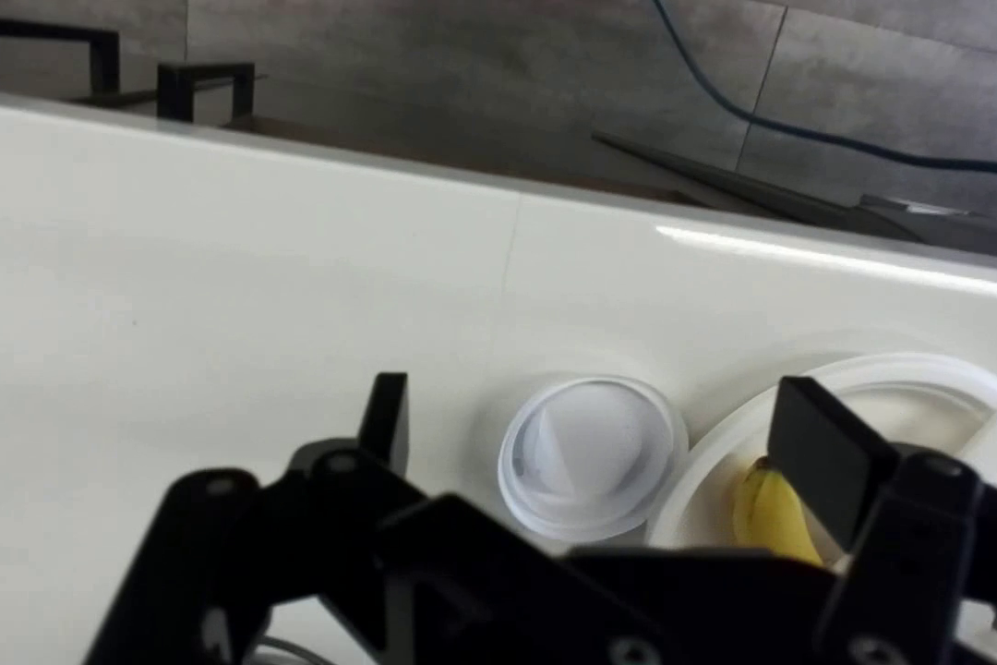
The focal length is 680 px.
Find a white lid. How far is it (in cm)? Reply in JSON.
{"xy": [594, 441], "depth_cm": 31.2}
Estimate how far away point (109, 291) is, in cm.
27.2
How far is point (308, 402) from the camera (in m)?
0.296
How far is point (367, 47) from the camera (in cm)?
104.1
